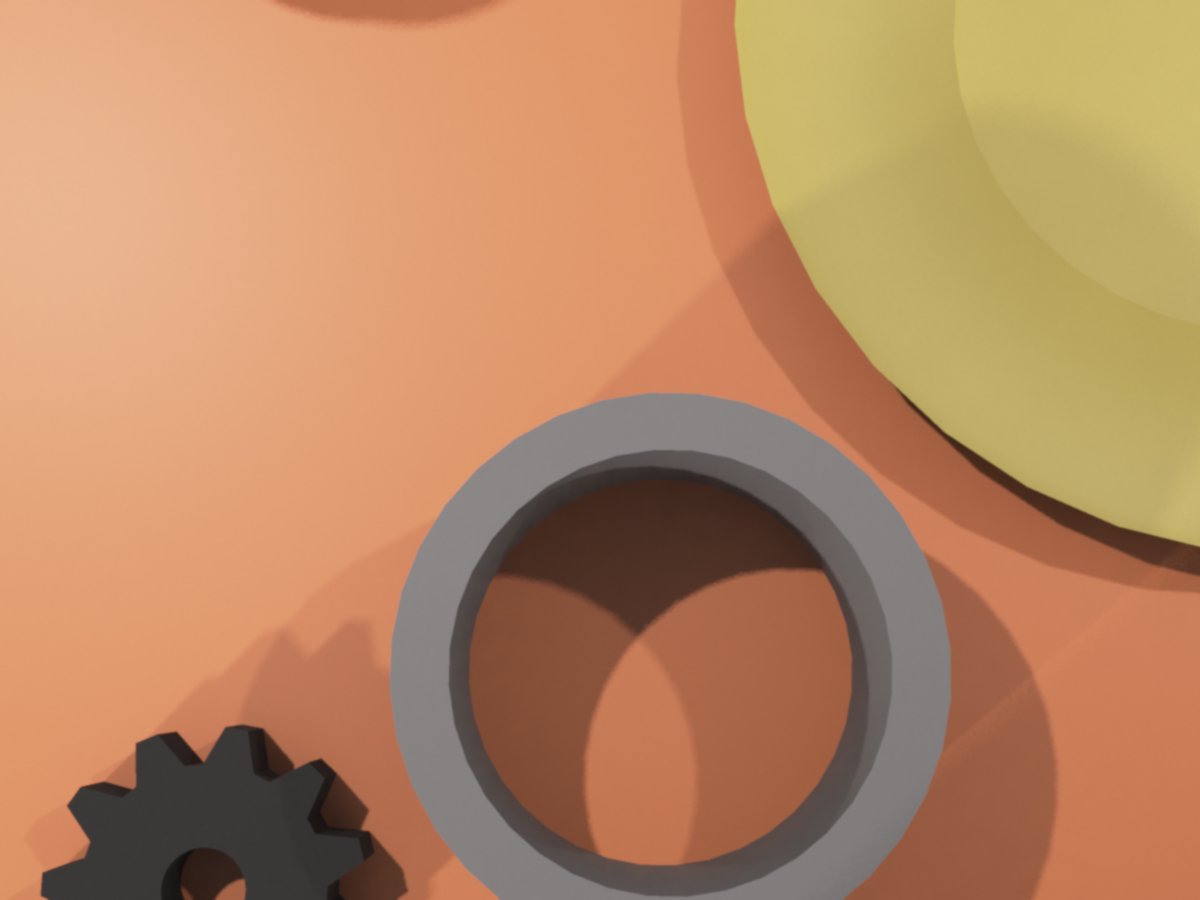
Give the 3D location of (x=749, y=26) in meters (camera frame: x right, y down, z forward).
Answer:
(0.030, -0.084, 0.347)

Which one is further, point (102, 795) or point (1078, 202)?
point (1078, 202)

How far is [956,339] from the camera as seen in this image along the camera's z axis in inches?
13.49

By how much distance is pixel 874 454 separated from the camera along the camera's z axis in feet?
1.16

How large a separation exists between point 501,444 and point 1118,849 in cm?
14.5

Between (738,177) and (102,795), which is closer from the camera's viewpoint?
(102,795)

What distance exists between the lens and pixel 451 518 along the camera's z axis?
0.996ft

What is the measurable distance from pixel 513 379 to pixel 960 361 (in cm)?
8.9

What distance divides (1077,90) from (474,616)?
0.533 feet

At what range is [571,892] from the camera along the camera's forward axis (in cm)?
29.6

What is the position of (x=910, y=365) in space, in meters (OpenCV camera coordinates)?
(0.060, -0.016, 0.339)

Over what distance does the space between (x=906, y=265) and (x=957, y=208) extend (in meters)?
0.02

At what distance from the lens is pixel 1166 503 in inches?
13.25

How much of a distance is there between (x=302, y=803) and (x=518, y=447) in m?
0.08

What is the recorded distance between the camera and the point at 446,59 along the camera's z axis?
364 millimetres

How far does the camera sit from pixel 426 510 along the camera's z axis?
352 mm

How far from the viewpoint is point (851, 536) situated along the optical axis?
11.94 inches

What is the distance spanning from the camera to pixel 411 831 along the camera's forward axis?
0.34 meters

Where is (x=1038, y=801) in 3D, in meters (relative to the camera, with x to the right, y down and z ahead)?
(0.086, 0.069, 0.345)

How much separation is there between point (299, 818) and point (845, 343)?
142 mm
